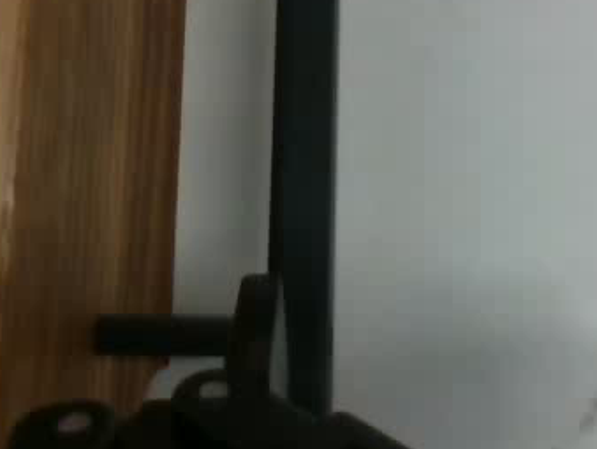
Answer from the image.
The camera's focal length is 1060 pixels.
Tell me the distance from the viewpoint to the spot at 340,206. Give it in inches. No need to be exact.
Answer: 12 in
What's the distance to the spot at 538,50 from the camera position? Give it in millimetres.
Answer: 304 mm
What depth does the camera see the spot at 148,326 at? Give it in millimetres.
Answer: 253 mm
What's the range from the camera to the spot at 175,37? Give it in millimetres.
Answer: 312 mm
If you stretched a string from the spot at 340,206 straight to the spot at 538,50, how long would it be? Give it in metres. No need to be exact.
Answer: 0.07 m
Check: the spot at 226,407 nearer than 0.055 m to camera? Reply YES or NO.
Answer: NO
